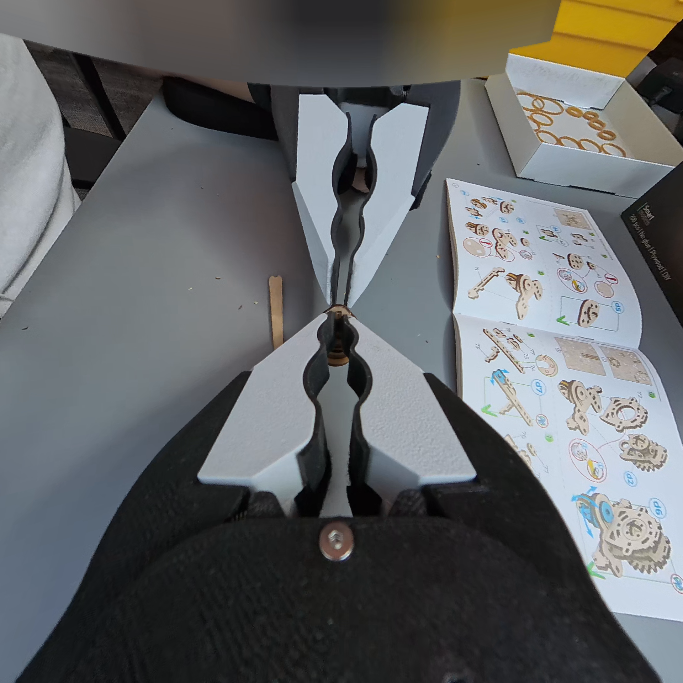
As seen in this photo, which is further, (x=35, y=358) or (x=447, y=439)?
(x=35, y=358)

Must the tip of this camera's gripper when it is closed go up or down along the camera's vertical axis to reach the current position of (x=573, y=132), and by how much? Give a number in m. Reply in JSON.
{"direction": "up", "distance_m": 0.241}

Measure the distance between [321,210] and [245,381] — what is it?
0.10 metres

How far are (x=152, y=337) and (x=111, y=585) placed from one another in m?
0.14

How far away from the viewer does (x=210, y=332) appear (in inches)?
6.78

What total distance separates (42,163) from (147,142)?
0.272 feet

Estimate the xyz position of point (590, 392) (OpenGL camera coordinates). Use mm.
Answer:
(159, -32, -183)

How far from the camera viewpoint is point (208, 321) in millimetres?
175

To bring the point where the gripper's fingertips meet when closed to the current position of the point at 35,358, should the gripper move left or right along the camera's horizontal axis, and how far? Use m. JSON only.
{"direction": "left", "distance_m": 0.160}

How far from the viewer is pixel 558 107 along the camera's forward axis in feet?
1.21

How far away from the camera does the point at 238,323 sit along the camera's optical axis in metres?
0.18

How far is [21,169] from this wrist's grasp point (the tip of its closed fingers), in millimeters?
207

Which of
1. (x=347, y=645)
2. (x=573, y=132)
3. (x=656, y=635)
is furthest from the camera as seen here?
(x=573, y=132)

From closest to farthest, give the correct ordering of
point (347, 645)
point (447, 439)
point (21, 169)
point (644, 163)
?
point (347, 645)
point (447, 439)
point (21, 169)
point (644, 163)

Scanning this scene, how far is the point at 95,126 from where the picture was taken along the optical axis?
4.112ft

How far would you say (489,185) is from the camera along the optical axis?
278 millimetres

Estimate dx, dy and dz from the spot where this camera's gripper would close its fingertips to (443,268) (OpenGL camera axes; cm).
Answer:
(8.1, 4.4, -6.9)

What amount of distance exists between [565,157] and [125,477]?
414 mm

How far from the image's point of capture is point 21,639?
0.351 feet

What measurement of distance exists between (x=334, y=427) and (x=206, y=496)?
101mm

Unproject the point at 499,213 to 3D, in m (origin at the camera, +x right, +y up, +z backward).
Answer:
(0.139, 0.113, -0.253)

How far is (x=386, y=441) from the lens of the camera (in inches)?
2.85

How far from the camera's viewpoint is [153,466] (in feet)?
0.22

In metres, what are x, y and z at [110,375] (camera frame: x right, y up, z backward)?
(-0.124, -0.018, -0.153)

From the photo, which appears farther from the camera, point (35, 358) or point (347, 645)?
point (35, 358)

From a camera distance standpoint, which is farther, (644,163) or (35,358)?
(644,163)

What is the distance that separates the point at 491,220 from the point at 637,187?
18.6 centimetres
